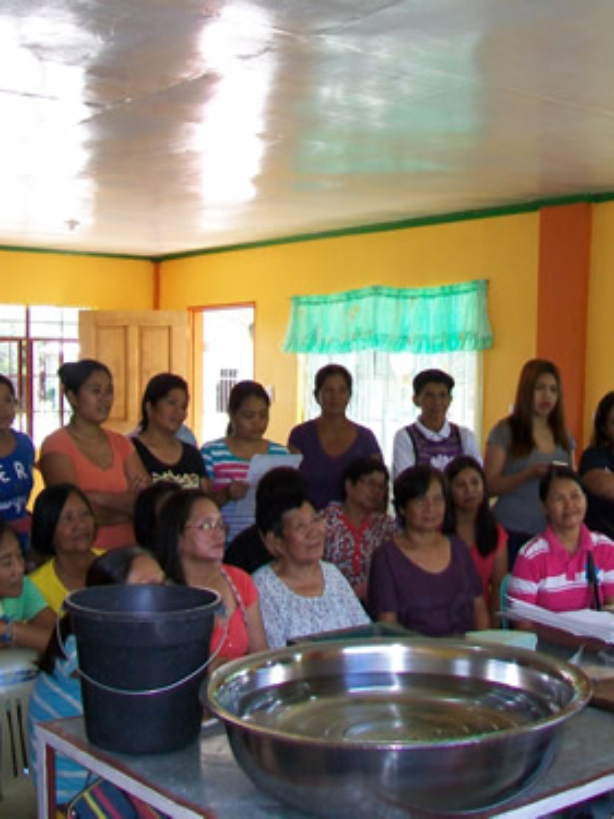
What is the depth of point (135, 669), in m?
1.707
